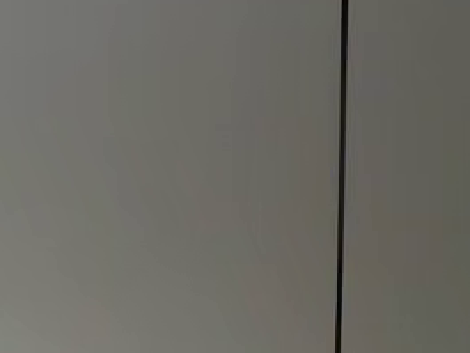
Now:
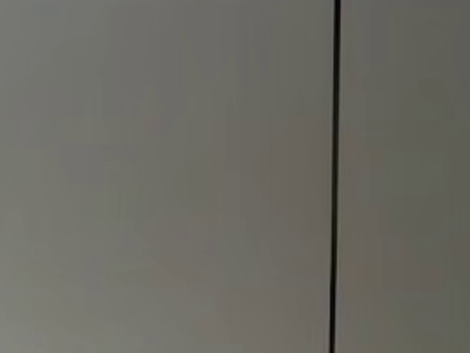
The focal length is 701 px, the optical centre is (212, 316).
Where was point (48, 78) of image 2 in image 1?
[53, 80]
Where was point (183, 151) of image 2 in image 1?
[188, 153]
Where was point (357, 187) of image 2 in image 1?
[362, 188]
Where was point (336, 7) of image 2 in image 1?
[341, 9]
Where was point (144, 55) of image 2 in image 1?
[149, 57]
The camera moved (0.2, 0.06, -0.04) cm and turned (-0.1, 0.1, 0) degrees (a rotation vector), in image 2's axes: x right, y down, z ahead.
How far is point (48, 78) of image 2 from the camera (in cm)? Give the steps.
Same point in image 1: (53, 80)
Lens distortion: small
Without the rotation = (53, 80) rotated by (0.1, -0.1, 0) degrees = (52, 79)
Parallax in x = 52 − 48 = 4 px, too small to triangulate
Estimated depth ≈ 51.1 cm
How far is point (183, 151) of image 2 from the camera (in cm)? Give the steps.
Same point in image 1: (188, 153)
Lens distortion: small
Without the rotation = (188, 153) rotated by (0.1, -0.1, 0) degrees = (187, 152)
Parallax in x = 187 − 183 = 4 px, too small to triangulate
Estimated depth ≈ 51.1 cm
